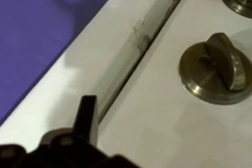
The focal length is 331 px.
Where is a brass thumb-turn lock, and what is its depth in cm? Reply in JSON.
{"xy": [218, 69], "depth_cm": 26.2}
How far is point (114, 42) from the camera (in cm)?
26.4
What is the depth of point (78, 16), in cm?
30.6
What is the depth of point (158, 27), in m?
0.31
